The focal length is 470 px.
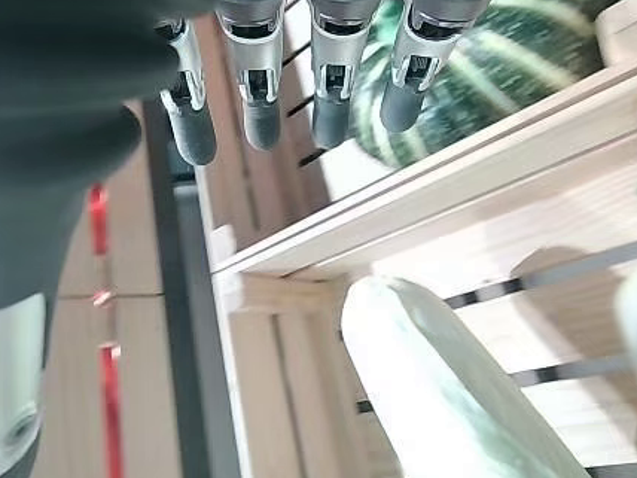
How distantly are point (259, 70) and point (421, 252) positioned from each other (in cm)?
26.1

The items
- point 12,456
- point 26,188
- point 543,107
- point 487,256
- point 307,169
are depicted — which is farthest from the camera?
point 307,169

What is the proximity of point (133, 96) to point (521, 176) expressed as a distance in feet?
0.92

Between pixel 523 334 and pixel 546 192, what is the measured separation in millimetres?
101

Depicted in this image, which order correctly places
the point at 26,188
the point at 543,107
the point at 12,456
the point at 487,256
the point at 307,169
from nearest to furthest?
the point at 26,188
the point at 12,456
the point at 543,107
the point at 487,256
the point at 307,169

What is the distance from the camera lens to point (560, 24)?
27.2 cm

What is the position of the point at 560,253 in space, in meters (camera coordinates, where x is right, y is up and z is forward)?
(0.165, -0.011, 0.331)

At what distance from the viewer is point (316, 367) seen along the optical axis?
402mm

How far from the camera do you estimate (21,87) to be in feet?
0.17

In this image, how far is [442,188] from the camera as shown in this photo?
0.29 meters

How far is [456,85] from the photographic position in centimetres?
29.3

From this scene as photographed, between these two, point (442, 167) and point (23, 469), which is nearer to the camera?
point (23, 469)

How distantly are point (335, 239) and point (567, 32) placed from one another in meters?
0.18

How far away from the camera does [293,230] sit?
1.118 ft

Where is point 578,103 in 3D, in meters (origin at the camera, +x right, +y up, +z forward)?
(0.129, 0.067, 0.245)

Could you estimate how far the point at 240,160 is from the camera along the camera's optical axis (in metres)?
0.46

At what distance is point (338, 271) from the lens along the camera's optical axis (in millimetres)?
424

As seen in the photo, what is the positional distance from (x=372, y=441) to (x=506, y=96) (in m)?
0.28

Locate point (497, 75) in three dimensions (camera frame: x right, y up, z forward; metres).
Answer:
(0.103, 0.094, 0.283)

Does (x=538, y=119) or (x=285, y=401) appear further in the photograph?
(x=285, y=401)

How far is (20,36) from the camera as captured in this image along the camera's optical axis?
0.164ft

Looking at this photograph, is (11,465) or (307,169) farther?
(307,169)

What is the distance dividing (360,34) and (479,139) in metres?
0.14
